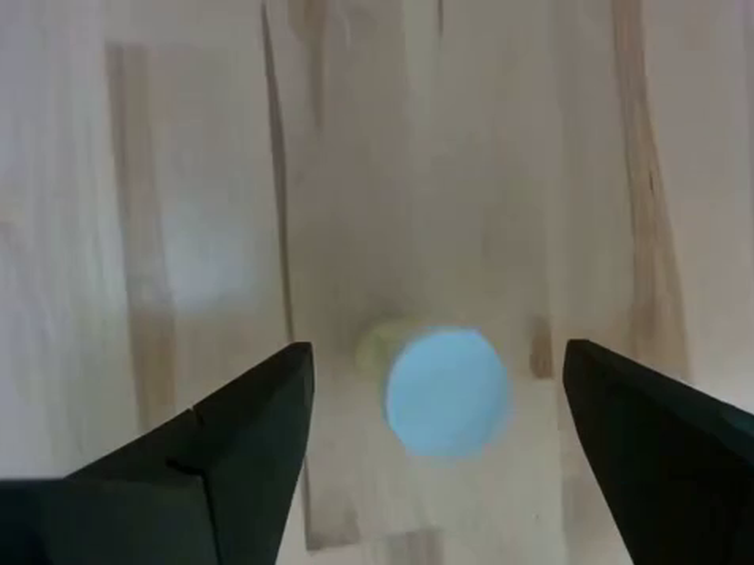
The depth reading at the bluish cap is ten centimetres.
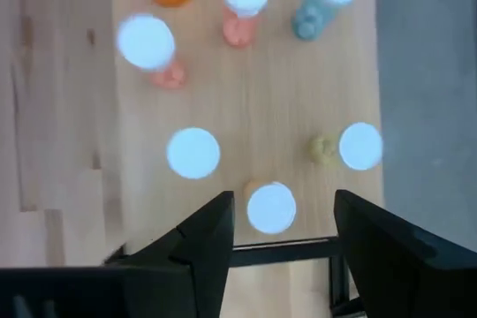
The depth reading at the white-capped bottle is fifteen centimetres.
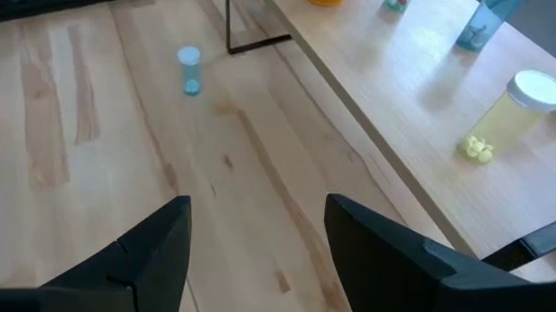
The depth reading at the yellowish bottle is nineteen centimetres.
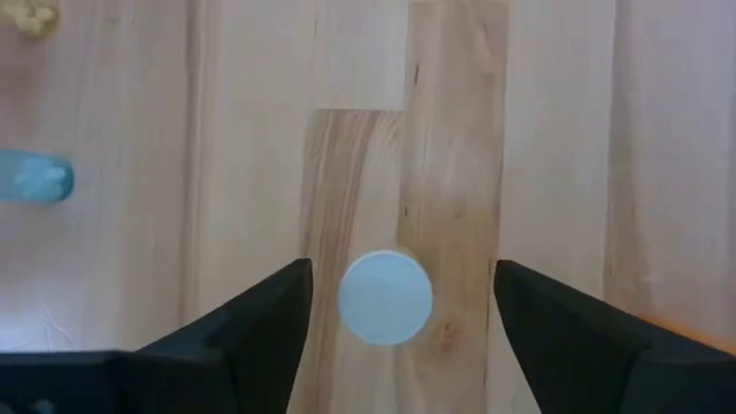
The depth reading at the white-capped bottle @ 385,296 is ten centimetres.
